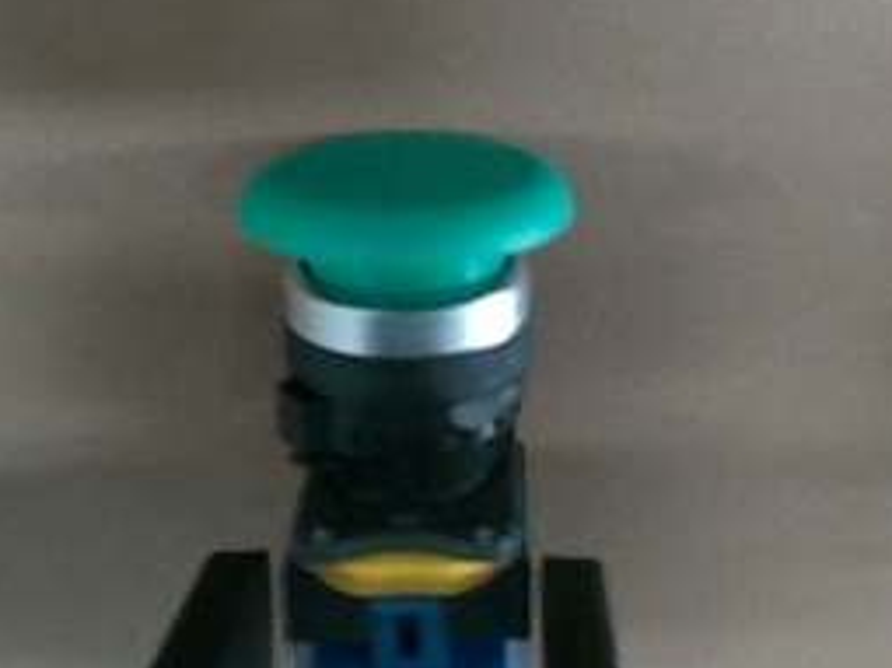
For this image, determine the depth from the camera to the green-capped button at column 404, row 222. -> 15.3 centimetres.
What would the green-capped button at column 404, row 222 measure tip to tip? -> 3.8 centimetres.
